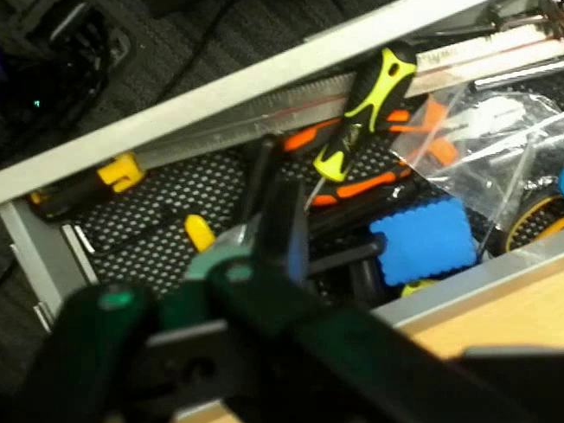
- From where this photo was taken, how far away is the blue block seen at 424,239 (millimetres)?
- 449mm.
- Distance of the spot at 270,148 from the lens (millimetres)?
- 443mm.
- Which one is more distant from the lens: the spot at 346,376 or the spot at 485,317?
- The spot at 485,317.
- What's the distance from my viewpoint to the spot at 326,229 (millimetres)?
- 454mm.
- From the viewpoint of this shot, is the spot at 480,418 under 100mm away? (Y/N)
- Y.
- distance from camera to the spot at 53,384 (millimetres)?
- 91mm.
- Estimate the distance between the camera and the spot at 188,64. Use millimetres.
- 1333mm.
